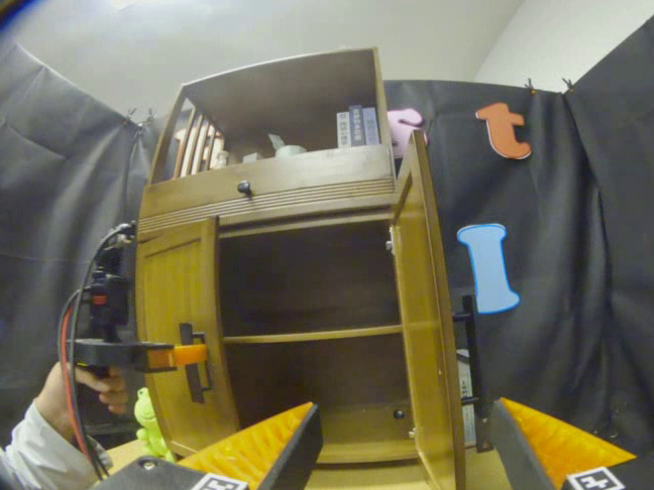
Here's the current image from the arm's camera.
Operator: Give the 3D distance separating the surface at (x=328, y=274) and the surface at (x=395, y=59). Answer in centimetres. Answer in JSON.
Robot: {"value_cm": 217.0}
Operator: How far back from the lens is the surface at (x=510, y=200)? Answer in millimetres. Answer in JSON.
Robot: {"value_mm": 926}
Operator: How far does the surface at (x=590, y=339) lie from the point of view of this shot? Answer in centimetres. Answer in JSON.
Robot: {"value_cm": 72.8}
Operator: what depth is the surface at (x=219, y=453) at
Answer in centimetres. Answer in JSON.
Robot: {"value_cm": 9.4}
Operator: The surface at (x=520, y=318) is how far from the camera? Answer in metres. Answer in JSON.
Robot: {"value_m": 0.814}
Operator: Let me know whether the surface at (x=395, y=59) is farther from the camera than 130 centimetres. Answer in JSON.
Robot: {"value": true}
